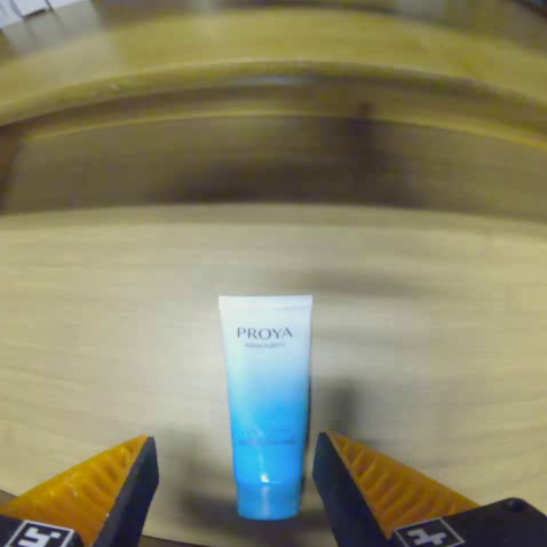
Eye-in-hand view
Estimate depth: the white-to-blue tube near column 267, row 401. (in inches) Return JSON.
Answer:
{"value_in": 6.8}
How broad is the white-to-blue tube near column 267, row 401 in inches? Return JSON.
Answer:
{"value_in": 1.6}
